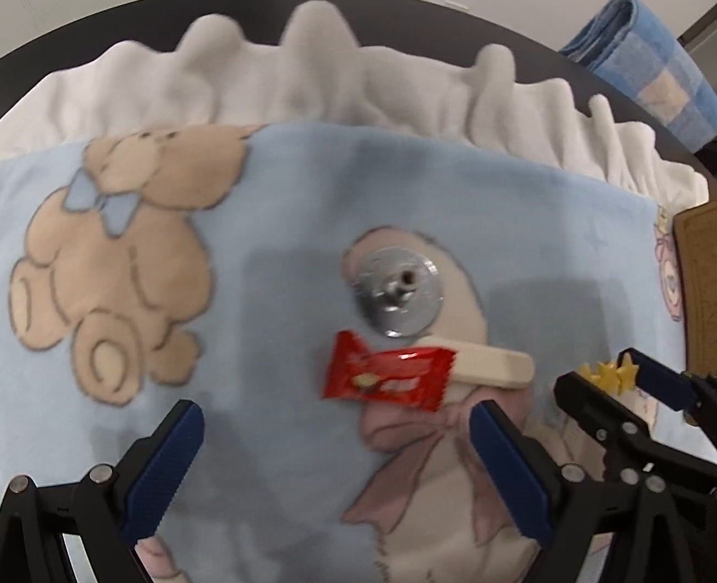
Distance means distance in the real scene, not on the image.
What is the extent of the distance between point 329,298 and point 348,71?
11.4cm

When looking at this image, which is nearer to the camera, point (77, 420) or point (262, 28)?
point (77, 420)

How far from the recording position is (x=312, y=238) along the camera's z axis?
0.135 metres

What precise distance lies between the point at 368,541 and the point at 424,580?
0.043 m

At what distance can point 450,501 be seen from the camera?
12.7 centimetres

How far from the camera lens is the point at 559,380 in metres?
0.130

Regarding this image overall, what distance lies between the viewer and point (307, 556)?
109 millimetres

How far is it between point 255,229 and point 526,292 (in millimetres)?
132

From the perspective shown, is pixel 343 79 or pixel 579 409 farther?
pixel 343 79

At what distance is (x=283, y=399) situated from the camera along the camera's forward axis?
0.121m

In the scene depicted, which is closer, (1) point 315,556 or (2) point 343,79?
(1) point 315,556

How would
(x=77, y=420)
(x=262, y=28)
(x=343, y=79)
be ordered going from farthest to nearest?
(x=262, y=28)
(x=343, y=79)
(x=77, y=420)

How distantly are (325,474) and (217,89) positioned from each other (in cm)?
19.0

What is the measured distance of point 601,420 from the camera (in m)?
0.099

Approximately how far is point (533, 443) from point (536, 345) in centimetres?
8.3

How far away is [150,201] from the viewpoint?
118 millimetres

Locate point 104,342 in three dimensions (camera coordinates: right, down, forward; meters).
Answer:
(-0.102, 0.019, 0.106)

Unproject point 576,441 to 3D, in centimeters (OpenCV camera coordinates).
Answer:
(12.6, 8.3, 14.8)

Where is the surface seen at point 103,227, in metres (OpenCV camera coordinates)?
(-0.108, -0.029, 0.111)

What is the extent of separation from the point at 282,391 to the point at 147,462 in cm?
6.1

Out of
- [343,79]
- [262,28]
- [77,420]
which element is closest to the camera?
[77,420]

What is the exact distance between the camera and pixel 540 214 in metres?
0.168

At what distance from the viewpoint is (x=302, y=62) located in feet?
0.466
